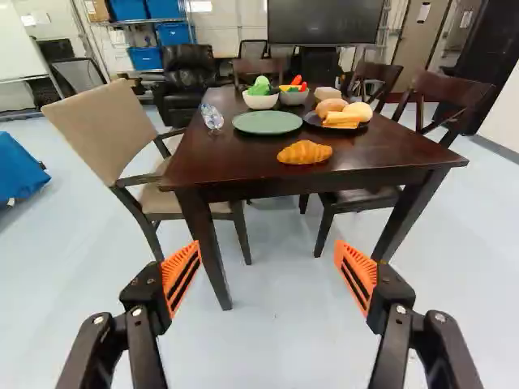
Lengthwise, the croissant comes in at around 14.1 centimeters.
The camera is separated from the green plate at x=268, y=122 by 72.2 centimeters.
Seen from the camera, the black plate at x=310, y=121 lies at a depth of 74.1 centimeters.
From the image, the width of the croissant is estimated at 6.2 centimeters.
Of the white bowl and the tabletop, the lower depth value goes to the tabletop.
